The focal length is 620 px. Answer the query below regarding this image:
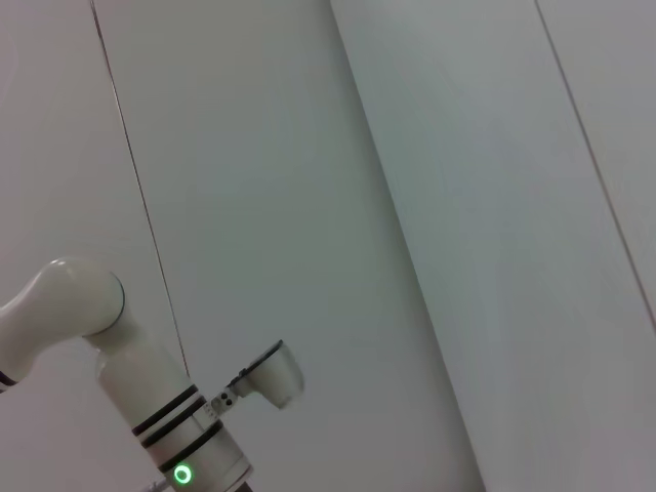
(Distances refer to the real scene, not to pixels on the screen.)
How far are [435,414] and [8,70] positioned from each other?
2.580ft

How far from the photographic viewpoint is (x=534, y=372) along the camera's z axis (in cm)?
77.8

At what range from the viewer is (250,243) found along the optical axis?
0.91m

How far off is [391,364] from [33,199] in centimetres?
55.5

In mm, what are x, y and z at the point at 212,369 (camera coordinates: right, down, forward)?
(-168, 168, 857)

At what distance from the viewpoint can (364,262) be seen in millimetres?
963

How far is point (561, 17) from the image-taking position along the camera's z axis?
632mm

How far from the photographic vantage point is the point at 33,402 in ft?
2.55

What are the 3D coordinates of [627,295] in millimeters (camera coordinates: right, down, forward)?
(294, 48, 628)

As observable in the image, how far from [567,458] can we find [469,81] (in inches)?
18.77

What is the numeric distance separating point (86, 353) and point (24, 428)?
0.11 meters

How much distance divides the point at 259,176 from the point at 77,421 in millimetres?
416

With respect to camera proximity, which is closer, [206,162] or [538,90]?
[538,90]

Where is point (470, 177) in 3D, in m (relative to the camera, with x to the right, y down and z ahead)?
(0.176, -0.091, 0.807)

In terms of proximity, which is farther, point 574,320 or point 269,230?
point 269,230

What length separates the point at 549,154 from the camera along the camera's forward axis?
0.68 metres

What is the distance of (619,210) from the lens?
0.62 meters

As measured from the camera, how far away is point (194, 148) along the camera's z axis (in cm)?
91.6

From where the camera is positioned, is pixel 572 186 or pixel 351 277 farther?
pixel 351 277

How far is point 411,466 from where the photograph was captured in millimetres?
928

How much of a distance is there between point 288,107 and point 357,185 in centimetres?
16.3
